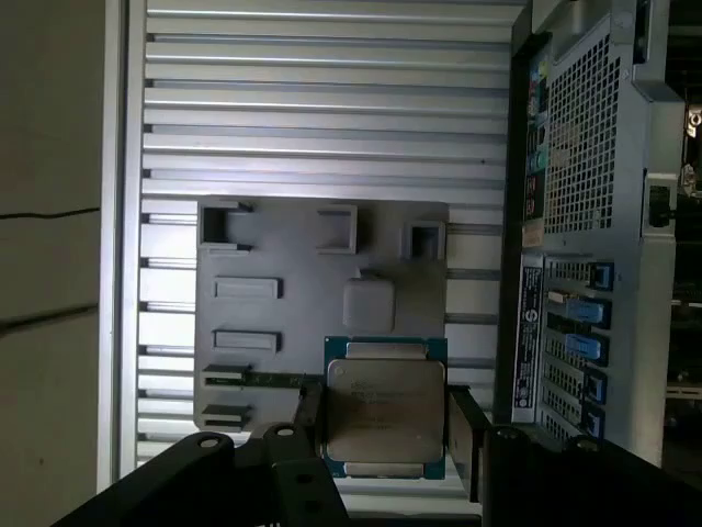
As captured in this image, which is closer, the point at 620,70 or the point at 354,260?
the point at 620,70

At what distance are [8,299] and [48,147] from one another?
1.463ft

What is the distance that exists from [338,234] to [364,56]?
0.156 metres

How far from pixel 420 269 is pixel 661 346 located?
0.194 meters

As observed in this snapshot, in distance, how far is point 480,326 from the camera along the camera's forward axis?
0.382 meters

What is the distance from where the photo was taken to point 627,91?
21.9 centimetres

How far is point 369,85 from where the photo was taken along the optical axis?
1.233 ft

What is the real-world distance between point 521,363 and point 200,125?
0.344 metres

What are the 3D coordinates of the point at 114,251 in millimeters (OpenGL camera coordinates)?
(-212, 15, -385)

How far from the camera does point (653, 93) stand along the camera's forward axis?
209 millimetres

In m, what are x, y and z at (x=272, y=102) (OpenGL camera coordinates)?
(-0.070, 0.146, -0.379)

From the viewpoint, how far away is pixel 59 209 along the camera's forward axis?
1.209 metres

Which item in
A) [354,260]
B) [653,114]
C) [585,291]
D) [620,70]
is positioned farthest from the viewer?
[354,260]

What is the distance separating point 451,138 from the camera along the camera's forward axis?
14.80 inches

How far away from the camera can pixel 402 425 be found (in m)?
0.157

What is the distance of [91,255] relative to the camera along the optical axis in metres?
1.213

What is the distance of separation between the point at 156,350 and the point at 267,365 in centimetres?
10.3

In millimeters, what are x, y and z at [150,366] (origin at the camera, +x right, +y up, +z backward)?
(-182, -88, -390)

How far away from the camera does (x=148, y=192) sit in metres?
0.384

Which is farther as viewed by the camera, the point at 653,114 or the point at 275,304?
the point at 275,304

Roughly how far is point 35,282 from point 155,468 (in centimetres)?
141.8

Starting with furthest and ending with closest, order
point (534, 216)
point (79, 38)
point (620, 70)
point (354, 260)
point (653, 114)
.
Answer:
point (79, 38) > point (354, 260) > point (534, 216) > point (620, 70) > point (653, 114)

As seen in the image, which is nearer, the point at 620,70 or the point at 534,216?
the point at 620,70
